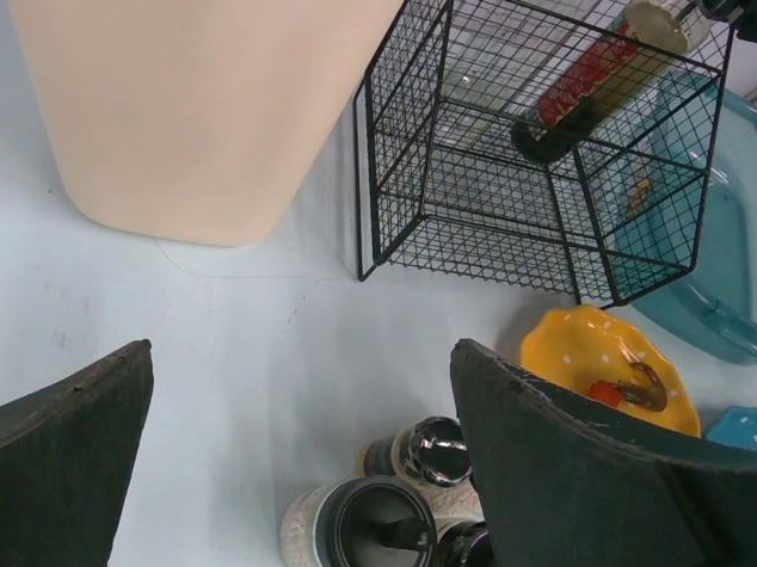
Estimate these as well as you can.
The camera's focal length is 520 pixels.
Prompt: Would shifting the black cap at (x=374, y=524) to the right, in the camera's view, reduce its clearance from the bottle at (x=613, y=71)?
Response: yes

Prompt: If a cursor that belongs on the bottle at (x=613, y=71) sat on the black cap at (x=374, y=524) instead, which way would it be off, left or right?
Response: left

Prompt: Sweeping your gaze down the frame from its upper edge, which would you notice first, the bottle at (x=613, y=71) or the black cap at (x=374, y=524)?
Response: the bottle

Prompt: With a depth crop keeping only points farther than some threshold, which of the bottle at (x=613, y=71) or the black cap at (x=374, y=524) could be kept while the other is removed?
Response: the bottle

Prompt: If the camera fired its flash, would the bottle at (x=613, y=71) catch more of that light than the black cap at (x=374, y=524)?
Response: no

